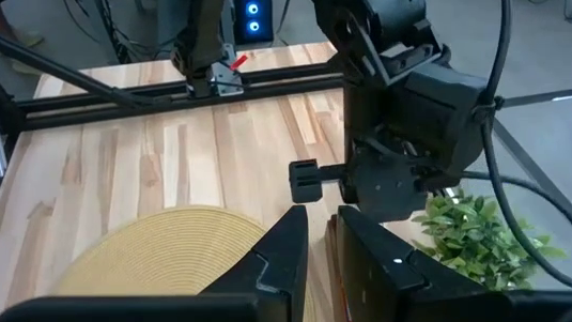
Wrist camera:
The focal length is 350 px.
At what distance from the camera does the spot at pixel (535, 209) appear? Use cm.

161.3 centimeters.

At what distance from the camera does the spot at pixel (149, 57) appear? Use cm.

203.8 centimeters.

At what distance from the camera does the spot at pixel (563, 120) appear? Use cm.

201.2 centimeters.

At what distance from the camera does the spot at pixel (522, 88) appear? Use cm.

219.9 centimeters.

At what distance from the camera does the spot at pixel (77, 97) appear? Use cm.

72.8 centimeters.

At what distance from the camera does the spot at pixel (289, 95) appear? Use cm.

77.0 centimeters.

